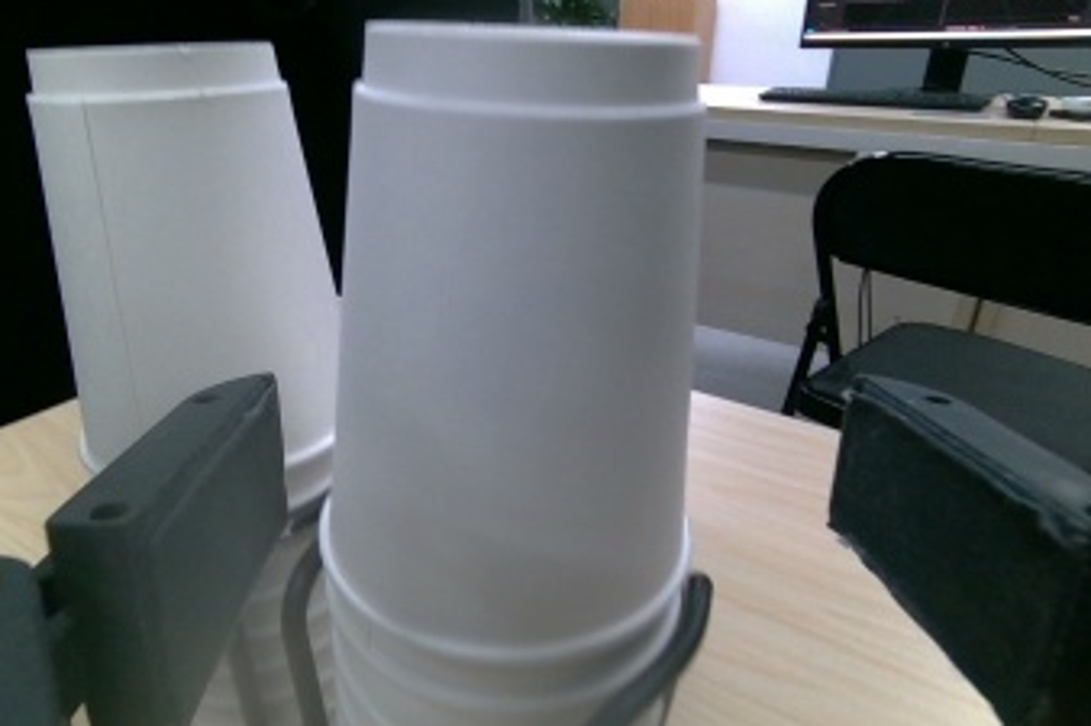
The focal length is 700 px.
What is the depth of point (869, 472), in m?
0.09
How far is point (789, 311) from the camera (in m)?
1.49
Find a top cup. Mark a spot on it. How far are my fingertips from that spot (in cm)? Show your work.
Where the fingertips would meet: pixel (550, 421), depth ≈ 11.2 cm
Top cup: pixel (524, 304), depth ≈ 11.0 cm
Ahead = object depth - fingertip depth = 11.0 - 11.2 = -0.2 cm
Right of the fingertips ≈ -0.4 cm
Down from the fingertips ≈ -1.8 cm
Straight-line distance = √(ahead² + right² + down²) = √((-0.2)² + (-0.4)² + (-1.8)²) = 1.9 cm
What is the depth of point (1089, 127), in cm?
114.3
